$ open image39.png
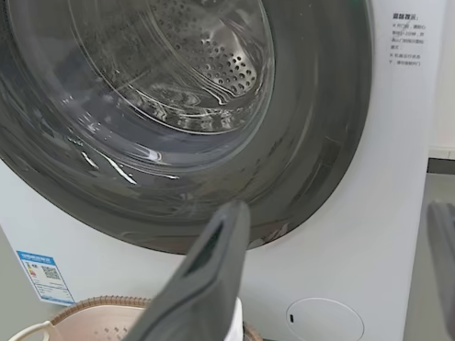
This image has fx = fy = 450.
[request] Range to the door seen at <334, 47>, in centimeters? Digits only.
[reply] 38.1
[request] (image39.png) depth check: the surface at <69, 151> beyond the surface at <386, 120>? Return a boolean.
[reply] true
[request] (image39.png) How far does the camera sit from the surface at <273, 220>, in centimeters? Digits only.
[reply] 49.8
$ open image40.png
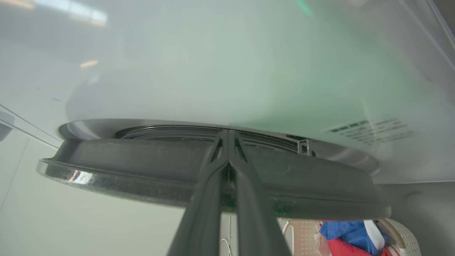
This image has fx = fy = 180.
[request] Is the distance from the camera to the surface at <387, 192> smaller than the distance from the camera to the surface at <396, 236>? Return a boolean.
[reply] false
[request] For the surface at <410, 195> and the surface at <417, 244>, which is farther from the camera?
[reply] surface at <410, 195>
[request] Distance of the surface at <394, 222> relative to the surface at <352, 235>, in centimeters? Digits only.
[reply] 9.8
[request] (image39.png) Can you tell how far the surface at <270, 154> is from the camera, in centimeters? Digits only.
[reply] 47.8
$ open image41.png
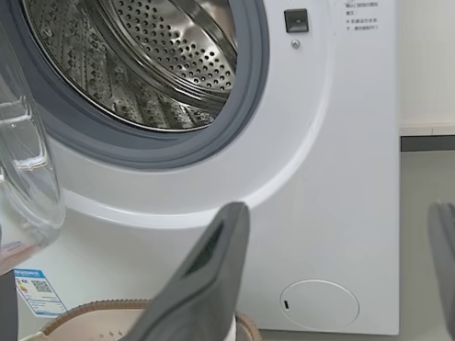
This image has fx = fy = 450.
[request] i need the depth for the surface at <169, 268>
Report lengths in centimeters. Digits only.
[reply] 66.3
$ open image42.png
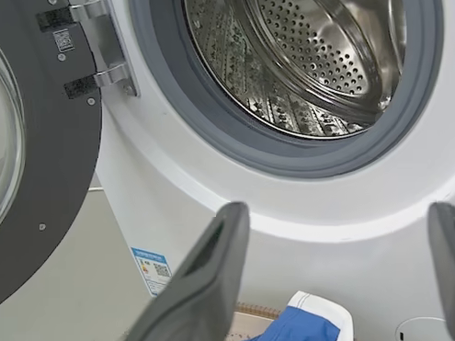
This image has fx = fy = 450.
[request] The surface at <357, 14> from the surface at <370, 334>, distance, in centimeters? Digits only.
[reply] 52.5
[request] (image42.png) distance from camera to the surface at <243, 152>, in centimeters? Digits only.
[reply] 56.4
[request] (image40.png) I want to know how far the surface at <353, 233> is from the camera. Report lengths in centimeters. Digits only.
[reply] 41.5
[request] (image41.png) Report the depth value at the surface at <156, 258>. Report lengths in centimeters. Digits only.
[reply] 66.3
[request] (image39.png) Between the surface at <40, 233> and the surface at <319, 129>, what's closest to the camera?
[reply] surface at <319, 129>
